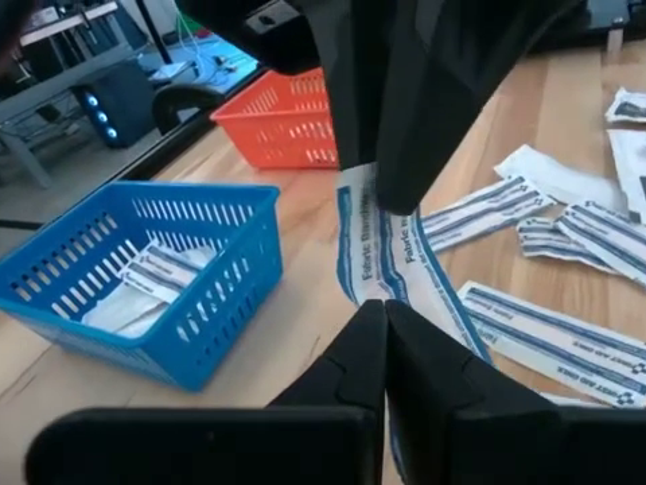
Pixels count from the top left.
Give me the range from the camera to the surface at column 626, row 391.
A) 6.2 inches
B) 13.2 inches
A

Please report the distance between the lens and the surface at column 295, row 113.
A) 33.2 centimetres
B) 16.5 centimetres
A

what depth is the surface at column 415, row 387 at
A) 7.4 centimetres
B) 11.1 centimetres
A

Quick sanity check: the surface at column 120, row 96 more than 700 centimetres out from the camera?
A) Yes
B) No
B

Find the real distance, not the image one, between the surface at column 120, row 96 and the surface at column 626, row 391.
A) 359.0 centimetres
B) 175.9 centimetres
A

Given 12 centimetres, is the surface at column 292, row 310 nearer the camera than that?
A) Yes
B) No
B

